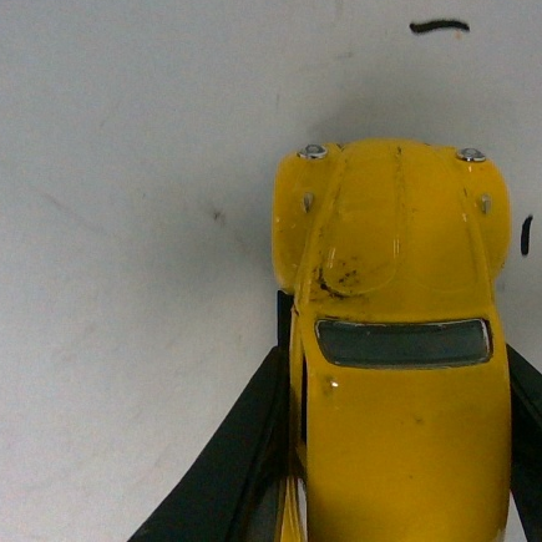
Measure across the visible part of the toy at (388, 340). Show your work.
Physical size ≈ 3.5 cm
Edge pixels: (292, 341), (504, 340)
Size in the image = √((504 - 292)² + (341 - 340)²) = 212 px
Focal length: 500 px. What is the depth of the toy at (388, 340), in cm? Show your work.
Distance = focal length · physical size / size in the image = 500 · 3.5 / 212 = 8.3 cm
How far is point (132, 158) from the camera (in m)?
0.108
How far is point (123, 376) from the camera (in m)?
0.108
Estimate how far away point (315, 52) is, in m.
0.113
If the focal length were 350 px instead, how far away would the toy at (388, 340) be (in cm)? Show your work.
Distance = focal length · physical size / size in the image = 350 · 3.5 / 212 = 5.8 cm
